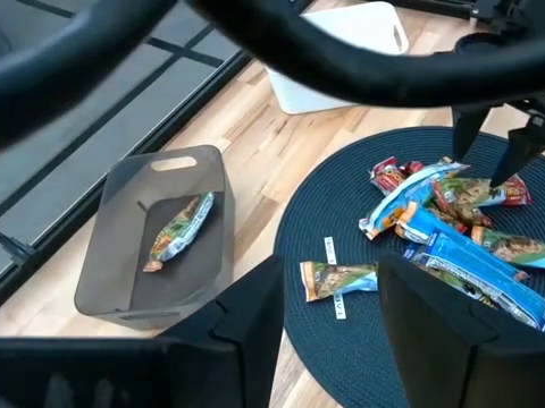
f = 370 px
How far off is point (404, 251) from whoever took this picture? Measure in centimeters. 40.4 cm or so.
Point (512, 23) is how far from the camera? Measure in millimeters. The depth is 290 mm.
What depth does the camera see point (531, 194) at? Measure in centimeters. Around 41.0 cm.
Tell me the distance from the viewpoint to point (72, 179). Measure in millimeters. I'd estimate 1789 mm.
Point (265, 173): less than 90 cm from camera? Yes
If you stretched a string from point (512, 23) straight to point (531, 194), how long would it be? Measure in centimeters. About 21.3 cm, straight-line.
